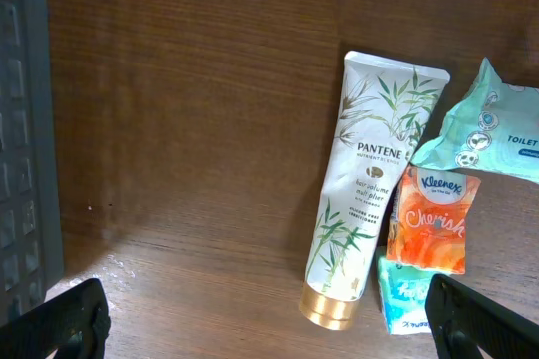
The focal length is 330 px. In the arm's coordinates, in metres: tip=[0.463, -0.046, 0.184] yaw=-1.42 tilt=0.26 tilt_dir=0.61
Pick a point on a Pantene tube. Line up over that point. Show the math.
Pantene tube: pixel (391, 90)
Spot straight below the gripper: (294, 170)
Offset right in the image ≈ 0.071 m
Offset up in the image ≈ 0.066 m
Image right, in the arm's axes = (cos(yaw), sin(yaw)) = (cos(-1.42), sin(-1.42)) = (0.150, -0.989)
Image up, in the arm's axes = (-sin(yaw), cos(yaw)) = (0.989, 0.150)
Move = offset right × image right + offset up × image up = 0.071 × (0.150, -0.989) + 0.066 × (0.989, 0.150) = (0.076, -0.060) m
New position = tip + move = (0.463, -0.046) + (0.076, -0.060) = (0.539, -0.106) m
Length of the move = √(0.076² + (-0.060)²) = 0.097 m
Already lined up (within 0.02 m)? 0.097 ≥ 0.02, so no
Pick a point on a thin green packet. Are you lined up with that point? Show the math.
Thin green packet: pixel (513, 133)
Spot straight below the gripper: (294, 170)
Offset right in the image ≈ 0.144 m
Offset up in the image ≈ 0.038 m
Image right, in the arm's axes = (cos(yaw), sin(yaw)) = (cos(-1.42), sin(-1.42)) = (0.150, -0.989)
Image up, in the arm's axes = (-sin(yaw), cos(yaw)) = (0.989, 0.150)
Move = offset right × image right + offset up × image up = 0.144 × (0.150, -0.989) + 0.038 × (0.989, 0.150) = (0.059, -0.137) m
New position = tip + move = (0.463, -0.046) + (0.059, -0.137) = (0.522, -0.183) m
Length of the move = √(0.059² + (-0.137)²) = 0.149 m
Lined up (within 0.02 m)? 0.149 ≥ 0.02, so no
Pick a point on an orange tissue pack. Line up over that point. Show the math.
Orange tissue pack: pixel (435, 193)
Spot straight below the gripper: (294, 170)
Offset right in the image ≈ 0.106 m
Offset up in the image ≈ -0.008 m
Image right, in the arm's axes = (cos(yaw), sin(yaw)) = (cos(-1.42), sin(-1.42)) = (0.150, -0.989)
Image up, in the arm's axes = (-sin(yaw), cos(yaw)) = (0.989, 0.150)
Move = offset right × image right + offset up × image up = 0.106 × (0.150, -0.989) + (-0.008) × (0.989, 0.150) = (0.008, -0.106) m
New position = tip + move = (0.463, -0.046) + (0.008, -0.106) = (0.471, -0.152) m
Length of the move = √(0.008² + (-0.106)²) = 0.106 m
Already lined up (within 0.02 m)? 0.106 ≥ 0.02, so no
